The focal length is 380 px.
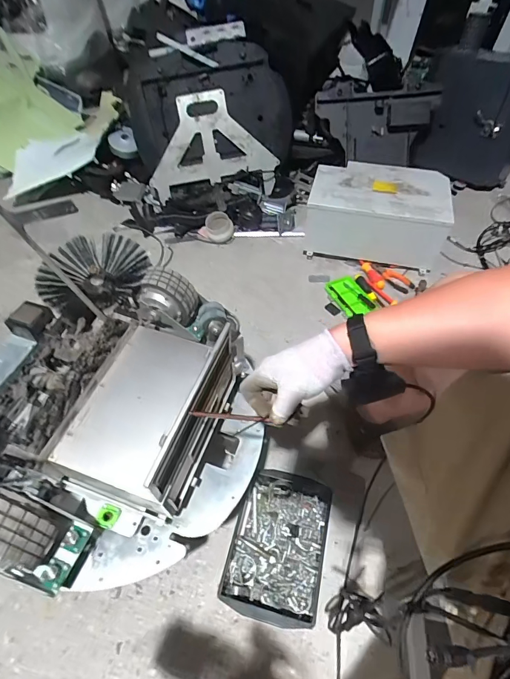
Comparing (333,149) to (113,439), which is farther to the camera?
(333,149)

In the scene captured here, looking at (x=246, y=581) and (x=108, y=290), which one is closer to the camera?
(x=246, y=581)

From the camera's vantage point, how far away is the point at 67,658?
675 mm

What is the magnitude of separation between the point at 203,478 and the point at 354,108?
1338 millimetres

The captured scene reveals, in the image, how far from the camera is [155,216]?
54.19 inches

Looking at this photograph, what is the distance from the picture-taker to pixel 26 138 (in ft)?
5.52

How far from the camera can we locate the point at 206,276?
124.1 centimetres

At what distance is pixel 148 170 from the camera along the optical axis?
1447 mm

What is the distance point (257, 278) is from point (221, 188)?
407 millimetres

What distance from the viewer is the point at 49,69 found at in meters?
1.87

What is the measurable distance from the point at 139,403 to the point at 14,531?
22.9 cm

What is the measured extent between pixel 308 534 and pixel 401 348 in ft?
1.63

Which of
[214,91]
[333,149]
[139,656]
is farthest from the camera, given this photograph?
[333,149]

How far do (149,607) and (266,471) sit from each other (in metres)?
0.33

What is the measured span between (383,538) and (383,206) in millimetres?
907

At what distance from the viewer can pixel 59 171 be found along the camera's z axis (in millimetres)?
1652

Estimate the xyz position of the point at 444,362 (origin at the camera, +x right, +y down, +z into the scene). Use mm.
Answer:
(211, 26, 422)

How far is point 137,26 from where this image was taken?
4.538 feet

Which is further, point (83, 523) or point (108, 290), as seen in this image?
point (108, 290)

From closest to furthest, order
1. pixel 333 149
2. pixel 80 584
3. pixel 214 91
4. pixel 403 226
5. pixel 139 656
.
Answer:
1. pixel 80 584
2. pixel 139 656
3. pixel 403 226
4. pixel 214 91
5. pixel 333 149

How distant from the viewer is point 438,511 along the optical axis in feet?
1.50

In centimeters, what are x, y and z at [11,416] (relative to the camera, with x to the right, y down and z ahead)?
(-41.3, 13.0, 64.6)

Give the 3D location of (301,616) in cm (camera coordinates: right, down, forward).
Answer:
(8.2, 48.8, 67.0)
